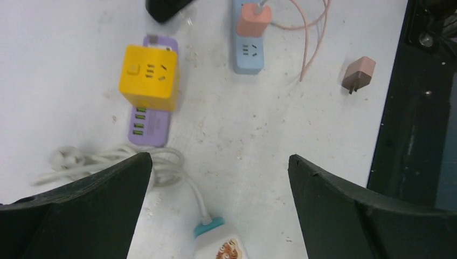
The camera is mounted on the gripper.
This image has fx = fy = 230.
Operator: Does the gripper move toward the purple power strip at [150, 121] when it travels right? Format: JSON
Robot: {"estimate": false}
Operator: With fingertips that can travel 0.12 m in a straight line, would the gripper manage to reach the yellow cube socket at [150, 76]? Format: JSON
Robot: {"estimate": false}
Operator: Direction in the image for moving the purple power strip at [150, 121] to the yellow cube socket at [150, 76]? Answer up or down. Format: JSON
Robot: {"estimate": "up"}
